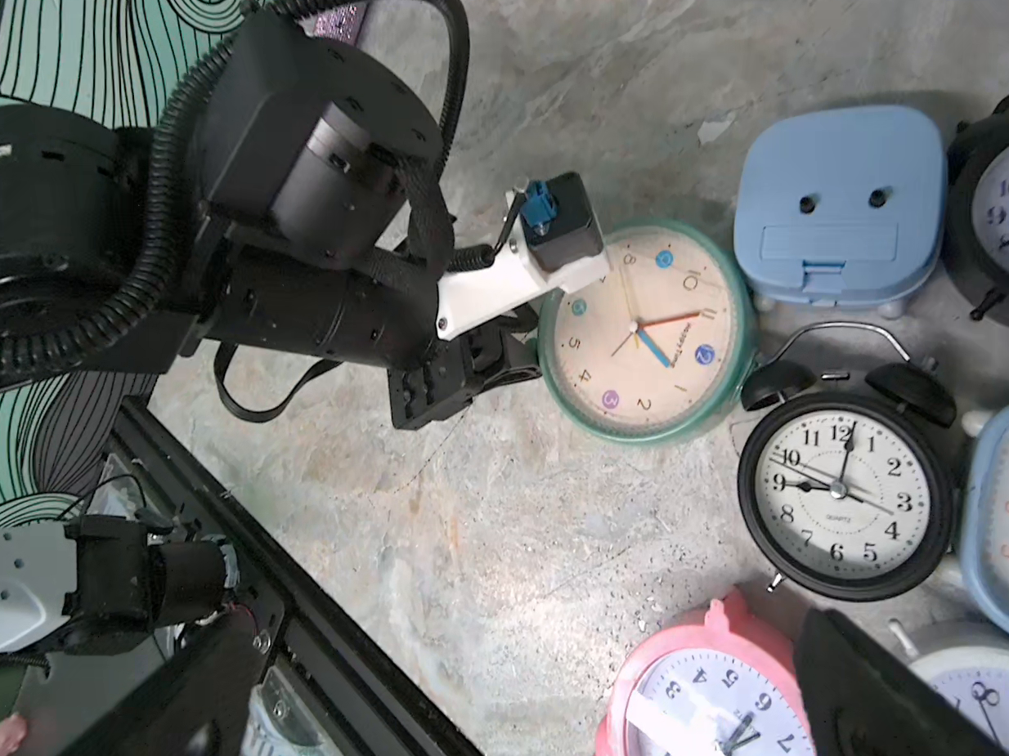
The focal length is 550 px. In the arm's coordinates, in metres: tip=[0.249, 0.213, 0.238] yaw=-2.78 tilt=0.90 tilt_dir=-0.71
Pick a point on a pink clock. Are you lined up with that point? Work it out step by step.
Pink clock: at (706, 754)
Spot straight below the gripper: (751, 557)
Offset right in the image ≈ -0.022 m
Offset up in the image ≈ -0.079 m
Image right, in the arm's axes = (cos(yaw), sin(yaw)) = (cos(-2.78), sin(-2.78)) = (-0.935, -0.354)
Image up, in the arm's axes = (-sin(yaw), cos(yaw)) = (0.354, -0.935)
Move = offset right * image right + offset up * image up = -0.022 * (-0.935, -0.354) + (-0.079) * (0.354, -0.935) = (-0.007, 0.082) m
Target = tip + move = (0.249, 0.213) + (-0.007, 0.082) = (0.242, 0.295) m
Distance to move = sqrt((-0.007)^2 + 0.082^2) = 0.082 m
Lined up (within 0.02 m)? 0.082 >= 0.02, so no
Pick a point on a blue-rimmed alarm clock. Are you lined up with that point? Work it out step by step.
Blue-rimmed alarm clock: at (847, 172)
Spot straight below the gripper: (751, 557)
Offset right in the image ≈ 0.068 m
Offset up in the image ≈ 0.170 m
Image right, in the arm's axes = (cos(yaw), sin(yaw)) = (cos(-2.78), sin(-2.78)) = (-0.935, -0.354)
Image up, in the arm's axes = (-sin(yaw), cos(yaw)) = (0.354, -0.935)
Move = offset right * image right + offset up * image up = 0.068 * (-0.935, -0.354) + 0.170 * (0.354, -0.935) = (-0.003, -0.183) m
Target = tip + move = (0.249, 0.213) + (-0.003, -0.183) = (0.246, 0.030) m
Distance to move = sqrt((-0.003)^2 + (-0.183)^2) = 0.183 m
Lined up (within 0.02 m)? 0.183 >= 0.02, so no
